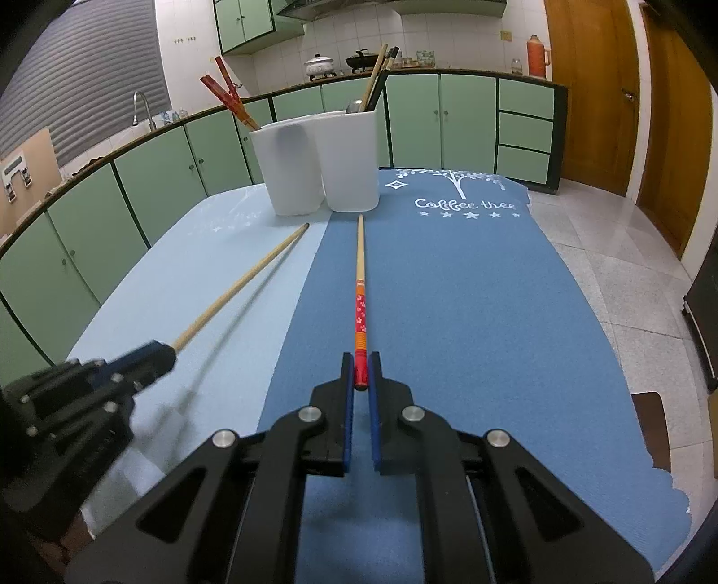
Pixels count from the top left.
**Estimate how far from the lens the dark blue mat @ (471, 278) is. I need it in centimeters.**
approx. 21.6 cm

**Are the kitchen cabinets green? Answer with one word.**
Yes

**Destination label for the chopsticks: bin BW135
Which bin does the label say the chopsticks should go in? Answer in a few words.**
Bin BW135

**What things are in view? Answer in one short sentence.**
There are chopsticks, a white utensil holder, a table with a blue cover, black grippers, cabinets, a faucet, pots, a flask and wooden doors.

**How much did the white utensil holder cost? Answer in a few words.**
Can't tell from the photo.

